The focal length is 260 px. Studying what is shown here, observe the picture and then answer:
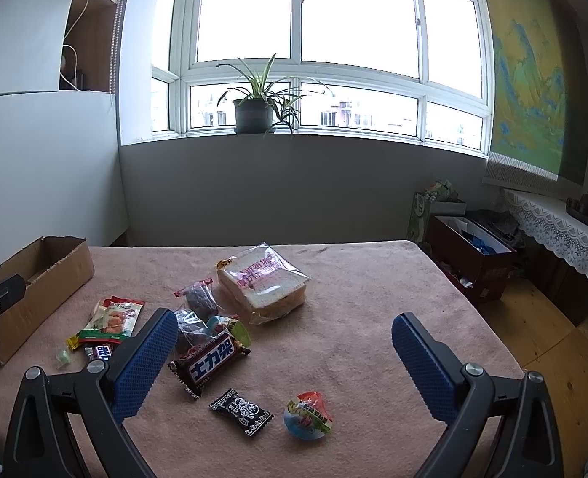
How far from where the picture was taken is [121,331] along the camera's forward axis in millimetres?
238

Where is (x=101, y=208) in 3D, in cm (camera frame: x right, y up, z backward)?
(-63.0, 10.2, -67.6)

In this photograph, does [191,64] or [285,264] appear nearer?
[285,264]

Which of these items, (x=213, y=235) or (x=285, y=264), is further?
(x=213, y=235)

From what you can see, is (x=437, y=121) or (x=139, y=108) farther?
(x=437, y=121)

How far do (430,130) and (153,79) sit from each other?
5.923 ft

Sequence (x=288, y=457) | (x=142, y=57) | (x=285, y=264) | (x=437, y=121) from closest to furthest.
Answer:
1. (x=288, y=457)
2. (x=285, y=264)
3. (x=142, y=57)
4. (x=437, y=121)

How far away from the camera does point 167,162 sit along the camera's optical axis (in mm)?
797

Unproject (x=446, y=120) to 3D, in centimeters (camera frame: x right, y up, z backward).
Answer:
(115.1, 87.8, -154.8)

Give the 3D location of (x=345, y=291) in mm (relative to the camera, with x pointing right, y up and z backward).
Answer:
(74, -74, -359)

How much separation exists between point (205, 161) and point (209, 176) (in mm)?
54

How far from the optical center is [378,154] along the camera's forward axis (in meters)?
0.860

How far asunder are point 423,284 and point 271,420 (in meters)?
0.303

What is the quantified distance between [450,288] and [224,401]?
0.348m

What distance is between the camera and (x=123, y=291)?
12.75 inches

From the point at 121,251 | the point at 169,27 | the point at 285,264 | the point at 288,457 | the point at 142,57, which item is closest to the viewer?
the point at 288,457

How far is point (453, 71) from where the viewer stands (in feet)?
4.536

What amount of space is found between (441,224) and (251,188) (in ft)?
2.166

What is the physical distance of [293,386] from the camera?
8.42 inches

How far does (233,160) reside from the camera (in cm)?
82.4

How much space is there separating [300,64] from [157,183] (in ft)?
3.753

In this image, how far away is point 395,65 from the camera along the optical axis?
1.389 m

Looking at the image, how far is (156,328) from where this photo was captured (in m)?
0.085
